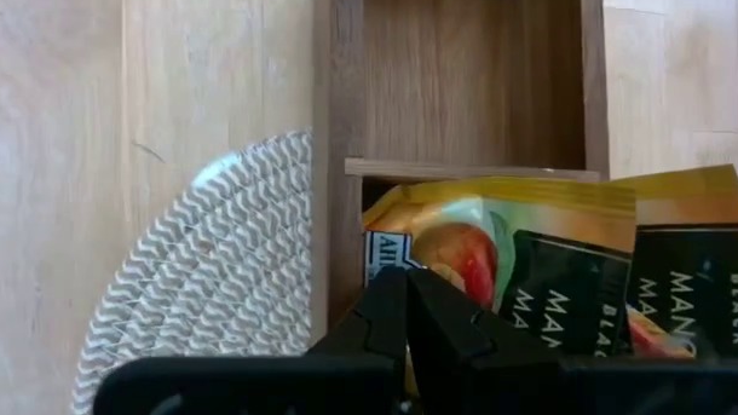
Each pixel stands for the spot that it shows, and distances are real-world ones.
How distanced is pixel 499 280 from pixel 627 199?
1.39 inches

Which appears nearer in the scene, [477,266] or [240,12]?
[477,266]

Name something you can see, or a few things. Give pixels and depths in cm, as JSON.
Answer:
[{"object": "woven mat", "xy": [224, 267], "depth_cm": 13.2}, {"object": "orange-yellow sachet", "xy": [462, 246], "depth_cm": 10.1}]

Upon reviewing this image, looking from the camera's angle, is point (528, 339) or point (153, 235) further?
point (153, 235)

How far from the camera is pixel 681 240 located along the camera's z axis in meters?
0.089

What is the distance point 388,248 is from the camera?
0.340 feet

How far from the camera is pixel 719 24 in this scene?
0.196 m

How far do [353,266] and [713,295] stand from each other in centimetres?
8.2

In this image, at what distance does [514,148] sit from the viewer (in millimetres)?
147

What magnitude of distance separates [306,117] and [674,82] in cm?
17.8

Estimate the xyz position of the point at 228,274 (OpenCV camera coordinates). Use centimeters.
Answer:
(-4.8, 2.3, 13.2)

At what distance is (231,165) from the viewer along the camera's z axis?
13.6 centimetres

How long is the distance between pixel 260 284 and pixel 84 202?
6.4cm

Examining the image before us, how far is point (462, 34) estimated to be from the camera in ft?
0.487

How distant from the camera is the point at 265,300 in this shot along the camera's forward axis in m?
0.134

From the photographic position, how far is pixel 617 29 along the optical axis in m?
0.182

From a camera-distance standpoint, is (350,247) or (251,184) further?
(251,184)

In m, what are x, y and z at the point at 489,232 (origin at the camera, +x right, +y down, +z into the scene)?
(0.031, 0.007, 0.101)
